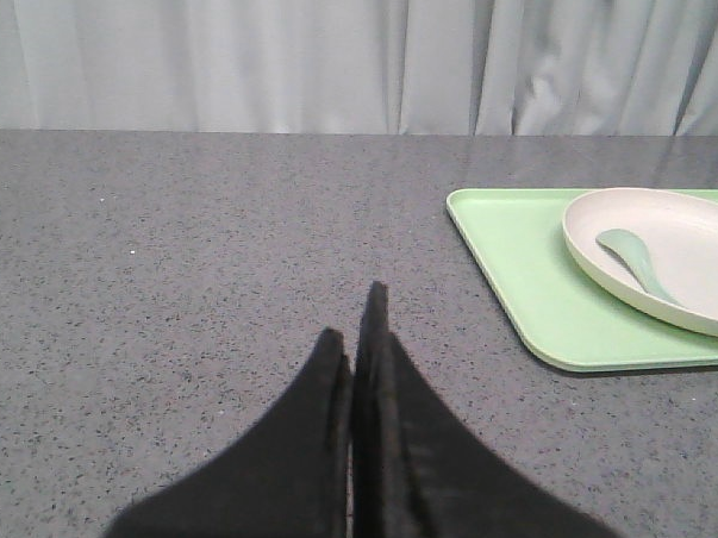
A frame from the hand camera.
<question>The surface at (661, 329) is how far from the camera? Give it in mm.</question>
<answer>I'd say 455 mm.</answer>
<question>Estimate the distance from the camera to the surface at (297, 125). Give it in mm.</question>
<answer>751 mm, roughly.</answer>
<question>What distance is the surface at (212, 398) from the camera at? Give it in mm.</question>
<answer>The depth is 368 mm.</answer>
